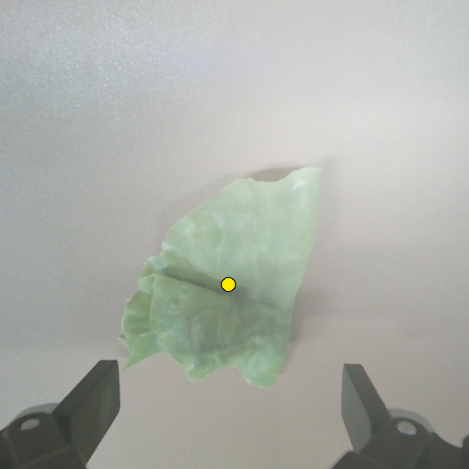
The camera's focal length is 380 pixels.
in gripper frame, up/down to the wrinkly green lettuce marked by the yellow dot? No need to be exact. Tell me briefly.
Roughly 0.04 m up.
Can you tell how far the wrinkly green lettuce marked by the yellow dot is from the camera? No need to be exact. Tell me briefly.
About 0.17 m.
